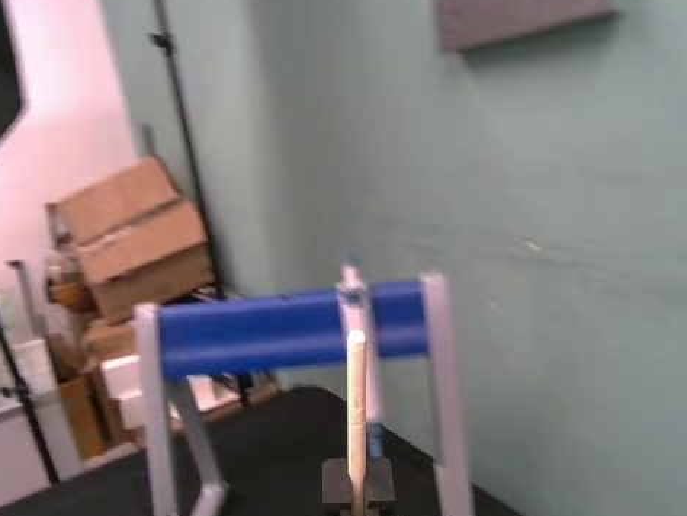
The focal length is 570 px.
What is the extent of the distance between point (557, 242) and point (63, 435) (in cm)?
110.2

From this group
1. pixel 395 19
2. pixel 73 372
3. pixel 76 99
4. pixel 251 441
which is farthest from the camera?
pixel 76 99

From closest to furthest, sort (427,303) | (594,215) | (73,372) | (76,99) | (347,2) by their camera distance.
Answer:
(427,303) < (594,215) < (347,2) < (73,372) < (76,99)

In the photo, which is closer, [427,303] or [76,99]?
[427,303]

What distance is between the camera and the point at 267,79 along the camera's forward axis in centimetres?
138.5

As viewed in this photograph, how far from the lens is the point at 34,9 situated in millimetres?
2365

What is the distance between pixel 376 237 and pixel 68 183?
1.892m

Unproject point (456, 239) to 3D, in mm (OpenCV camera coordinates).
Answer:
(190, -32, 973)

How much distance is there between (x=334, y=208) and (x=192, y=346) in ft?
2.530

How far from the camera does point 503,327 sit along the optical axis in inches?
36.96

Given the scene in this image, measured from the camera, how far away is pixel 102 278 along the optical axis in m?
1.719

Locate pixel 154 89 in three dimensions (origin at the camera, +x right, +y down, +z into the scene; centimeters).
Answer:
(-72.4, -64.7, 217.3)

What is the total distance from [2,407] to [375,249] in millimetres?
847

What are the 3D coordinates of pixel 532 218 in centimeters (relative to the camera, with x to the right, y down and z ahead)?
(27.0, -5.6, 83.0)

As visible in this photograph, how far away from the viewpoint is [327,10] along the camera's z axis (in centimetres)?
111.0

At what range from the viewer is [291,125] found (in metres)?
1.345

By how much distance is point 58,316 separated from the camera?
251.6cm

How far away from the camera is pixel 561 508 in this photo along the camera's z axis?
933mm

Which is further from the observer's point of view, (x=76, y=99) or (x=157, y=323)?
(x=76, y=99)

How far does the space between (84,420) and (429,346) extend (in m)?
1.969

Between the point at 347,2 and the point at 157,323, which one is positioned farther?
the point at 347,2

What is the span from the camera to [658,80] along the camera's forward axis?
641 millimetres

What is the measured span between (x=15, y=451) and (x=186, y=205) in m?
0.898
